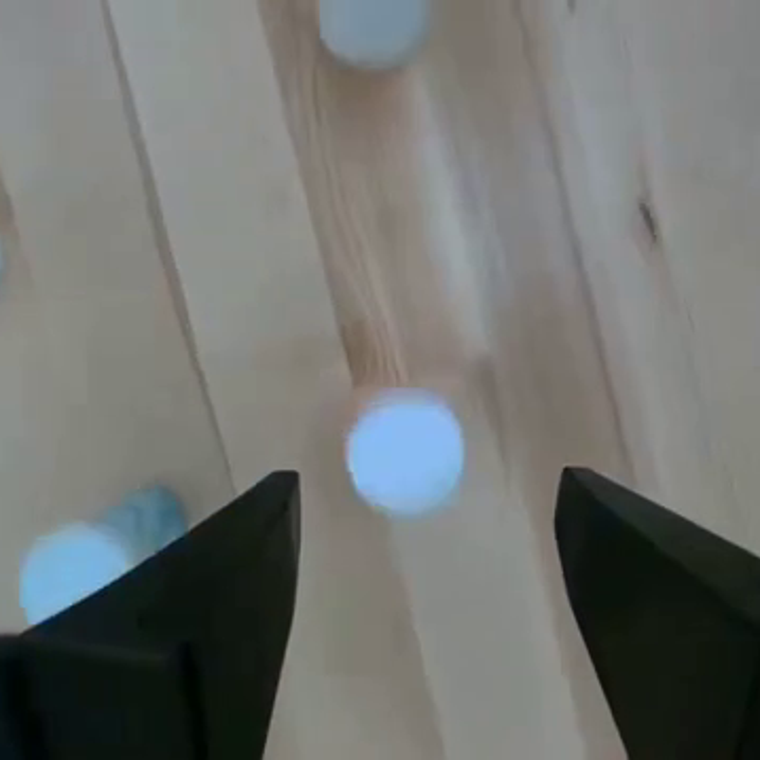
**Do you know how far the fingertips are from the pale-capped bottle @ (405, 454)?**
Distance is 0.046 m.

